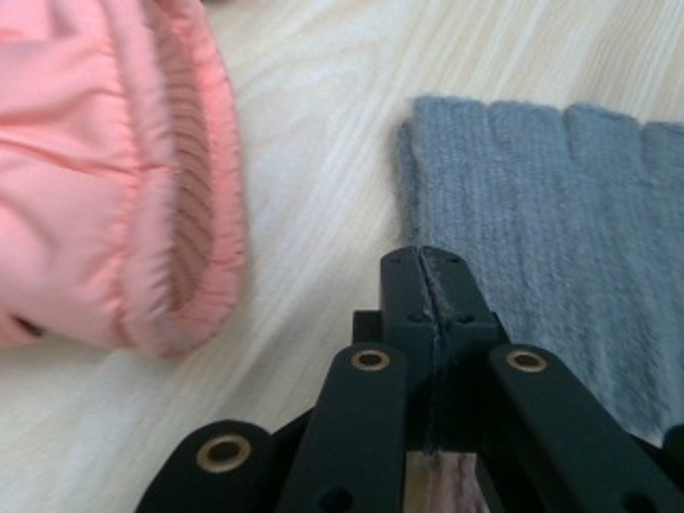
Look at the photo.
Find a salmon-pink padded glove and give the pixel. 63,204
